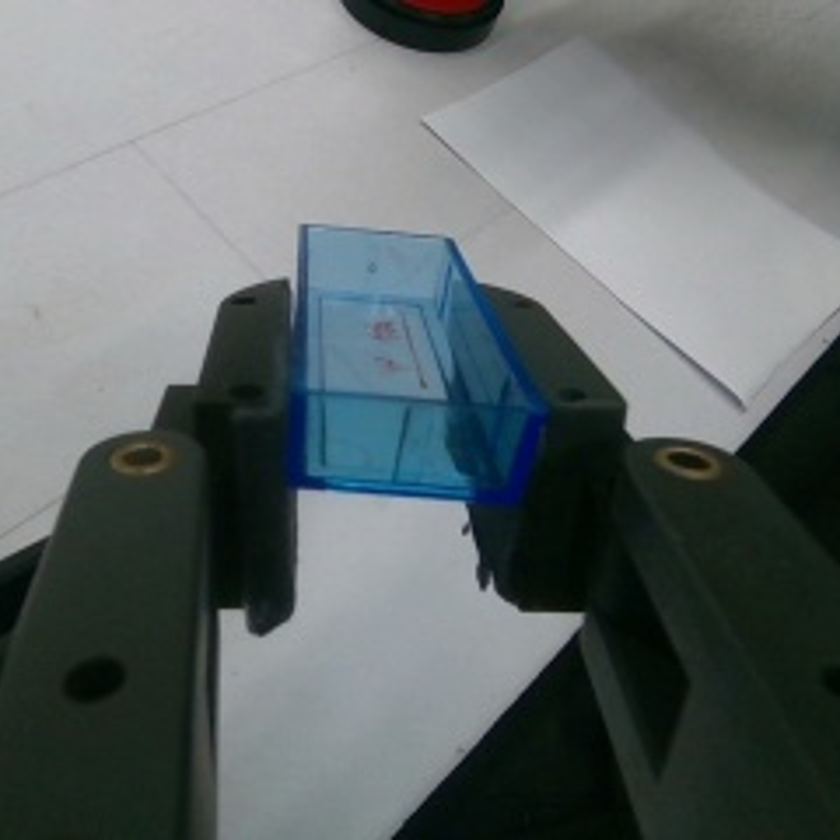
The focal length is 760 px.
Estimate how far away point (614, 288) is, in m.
0.25
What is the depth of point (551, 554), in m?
0.09
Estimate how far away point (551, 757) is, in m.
0.18
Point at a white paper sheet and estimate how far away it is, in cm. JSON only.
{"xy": [722, 267], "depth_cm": 27.0}
